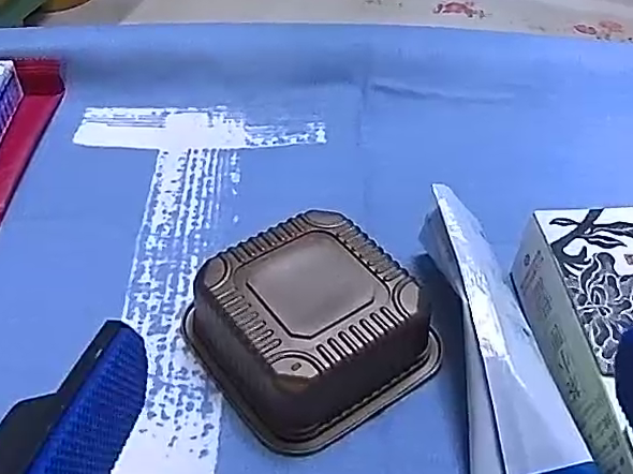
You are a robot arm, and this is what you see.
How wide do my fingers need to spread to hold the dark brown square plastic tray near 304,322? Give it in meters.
around 0.068 meters
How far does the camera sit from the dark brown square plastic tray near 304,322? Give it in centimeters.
around 18.5 centimeters
